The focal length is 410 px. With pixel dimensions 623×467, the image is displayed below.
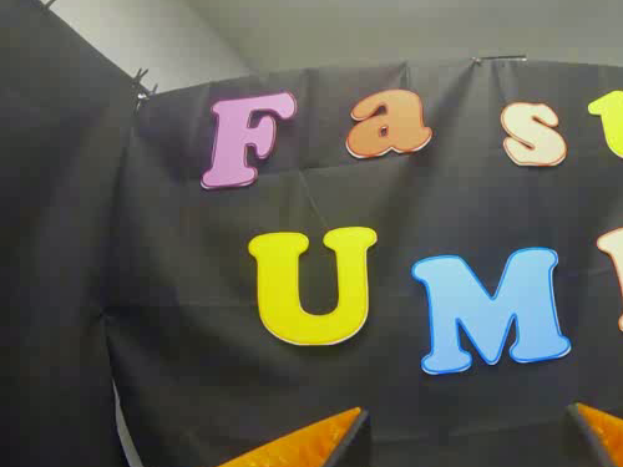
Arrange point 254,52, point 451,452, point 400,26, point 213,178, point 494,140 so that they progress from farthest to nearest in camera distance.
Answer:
point 254,52 > point 400,26 > point 213,178 > point 494,140 > point 451,452

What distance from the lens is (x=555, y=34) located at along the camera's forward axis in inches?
74.55

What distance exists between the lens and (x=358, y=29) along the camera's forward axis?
2275mm

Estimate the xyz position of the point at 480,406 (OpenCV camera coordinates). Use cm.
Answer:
(34.3, 44.3, 76.9)

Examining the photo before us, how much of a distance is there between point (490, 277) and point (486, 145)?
1.302ft

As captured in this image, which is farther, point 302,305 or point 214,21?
point 214,21

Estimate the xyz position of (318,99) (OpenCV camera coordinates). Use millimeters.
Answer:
(-5, -439, 1134)

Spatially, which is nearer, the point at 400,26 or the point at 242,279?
the point at 242,279

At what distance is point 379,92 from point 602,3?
1.801 m

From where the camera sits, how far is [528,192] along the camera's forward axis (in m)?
0.886

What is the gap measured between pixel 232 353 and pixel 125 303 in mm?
372

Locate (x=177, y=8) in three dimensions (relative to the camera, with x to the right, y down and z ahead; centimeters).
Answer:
(-95.6, -145.8, 197.4)

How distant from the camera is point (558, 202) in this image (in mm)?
855

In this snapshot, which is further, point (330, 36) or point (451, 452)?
point (330, 36)

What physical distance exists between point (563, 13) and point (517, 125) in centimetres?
162.9

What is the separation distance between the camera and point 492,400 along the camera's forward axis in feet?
2.508

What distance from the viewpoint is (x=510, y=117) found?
96.2 cm

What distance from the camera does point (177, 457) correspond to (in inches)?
36.23

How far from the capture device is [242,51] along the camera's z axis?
101.98 inches

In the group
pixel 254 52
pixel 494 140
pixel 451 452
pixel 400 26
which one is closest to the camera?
pixel 451 452

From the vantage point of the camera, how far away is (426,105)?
3.408 ft

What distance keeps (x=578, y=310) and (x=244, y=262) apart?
2.682ft

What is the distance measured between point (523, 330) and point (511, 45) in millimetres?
2189
